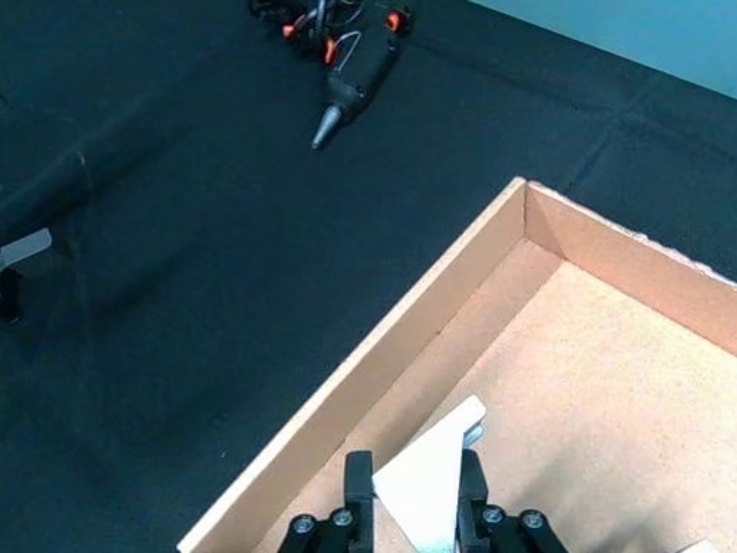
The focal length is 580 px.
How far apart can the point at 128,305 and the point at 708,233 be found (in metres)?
0.293

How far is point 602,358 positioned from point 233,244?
196 mm

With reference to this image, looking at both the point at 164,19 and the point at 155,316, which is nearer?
the point at 155,316

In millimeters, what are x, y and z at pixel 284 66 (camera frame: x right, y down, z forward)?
(-57, -142, 391)

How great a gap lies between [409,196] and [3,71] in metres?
0.362

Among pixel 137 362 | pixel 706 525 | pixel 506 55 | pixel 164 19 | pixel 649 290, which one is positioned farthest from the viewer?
pixel 164 19

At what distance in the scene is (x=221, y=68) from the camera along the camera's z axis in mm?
404

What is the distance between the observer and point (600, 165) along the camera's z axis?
11.78 inches

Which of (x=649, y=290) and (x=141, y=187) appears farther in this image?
(x=141, y=187)

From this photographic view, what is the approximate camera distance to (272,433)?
0.848ft

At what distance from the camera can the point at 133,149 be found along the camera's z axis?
14.82 inches

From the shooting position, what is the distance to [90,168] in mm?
374

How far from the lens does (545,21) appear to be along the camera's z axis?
36.4cm

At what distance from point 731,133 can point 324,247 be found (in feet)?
0.712

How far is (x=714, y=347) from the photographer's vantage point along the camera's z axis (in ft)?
0.785

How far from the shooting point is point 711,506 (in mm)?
210

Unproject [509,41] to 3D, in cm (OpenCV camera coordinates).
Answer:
(8.9, -14.7, 36.0)

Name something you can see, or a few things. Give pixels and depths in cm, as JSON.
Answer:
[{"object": "angle iron", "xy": [417, 491], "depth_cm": 14.9}]
